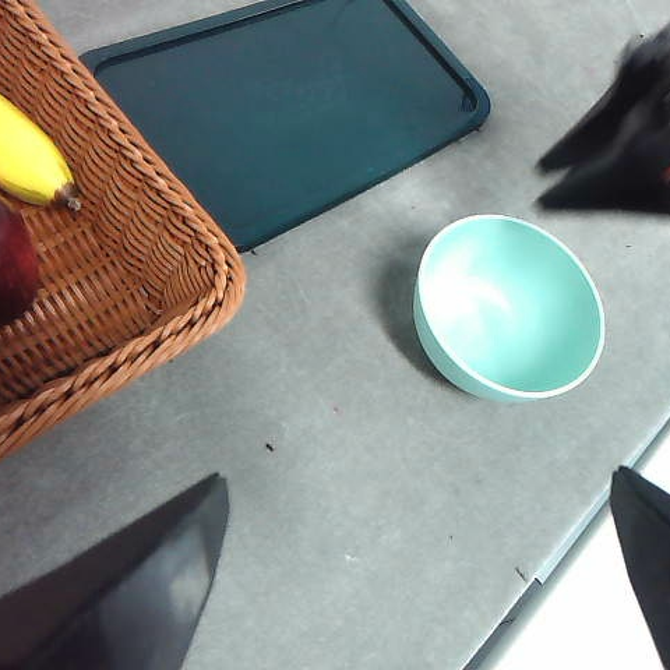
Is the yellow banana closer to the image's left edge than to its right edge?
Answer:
yes
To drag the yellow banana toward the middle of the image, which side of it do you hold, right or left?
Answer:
right
